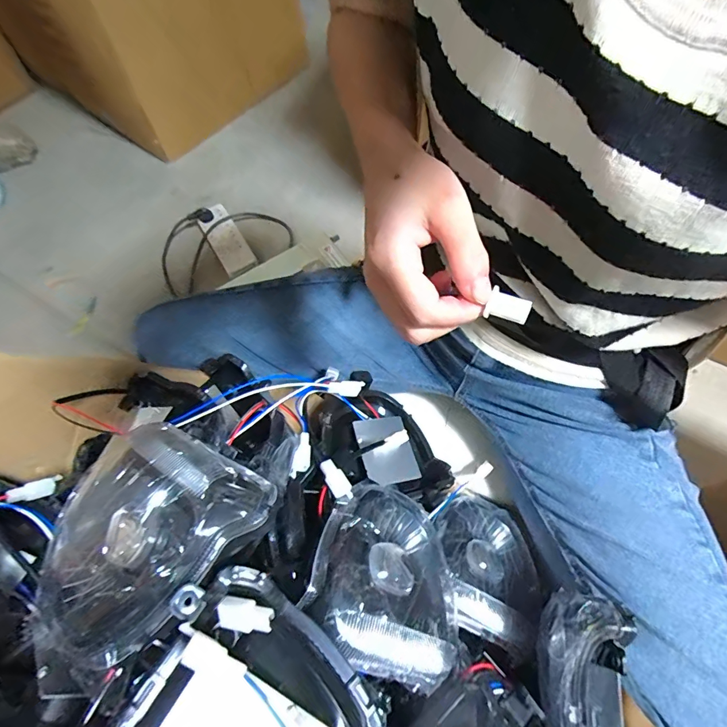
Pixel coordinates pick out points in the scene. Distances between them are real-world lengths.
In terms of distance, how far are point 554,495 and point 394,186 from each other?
326 millimetres

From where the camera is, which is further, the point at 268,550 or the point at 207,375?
the point at 207,375

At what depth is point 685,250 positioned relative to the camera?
19.6cm

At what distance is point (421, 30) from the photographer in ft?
0.790

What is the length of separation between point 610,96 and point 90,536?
374 mm

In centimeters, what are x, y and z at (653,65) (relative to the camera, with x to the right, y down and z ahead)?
(11.5, -11.9, 16.5)

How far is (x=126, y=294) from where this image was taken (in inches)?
39.61

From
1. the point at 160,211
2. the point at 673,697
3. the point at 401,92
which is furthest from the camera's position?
the point at 160,211

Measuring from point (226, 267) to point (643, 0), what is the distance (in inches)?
35.98

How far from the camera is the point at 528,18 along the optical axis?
0.181m

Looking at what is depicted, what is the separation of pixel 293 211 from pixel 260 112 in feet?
1.431

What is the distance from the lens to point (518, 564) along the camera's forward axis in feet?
1.344

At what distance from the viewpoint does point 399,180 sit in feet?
0.677

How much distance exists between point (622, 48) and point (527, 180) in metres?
0.067

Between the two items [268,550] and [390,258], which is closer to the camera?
[390,258]

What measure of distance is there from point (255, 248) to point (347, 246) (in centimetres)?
23.2

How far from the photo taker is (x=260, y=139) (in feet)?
4.082

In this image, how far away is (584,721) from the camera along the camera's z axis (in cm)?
27.6

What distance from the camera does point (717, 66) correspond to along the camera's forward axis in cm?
15.8

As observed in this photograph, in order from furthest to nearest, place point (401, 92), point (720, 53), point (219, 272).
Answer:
1. point (219, 272)
2. point (401, 92)
3. point (720, 53)

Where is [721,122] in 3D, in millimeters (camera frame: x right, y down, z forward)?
(141, -95, 164)

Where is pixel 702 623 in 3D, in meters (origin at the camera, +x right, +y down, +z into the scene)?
(0.252, 0.194, 0.309)

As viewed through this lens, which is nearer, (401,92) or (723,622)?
(401,92)
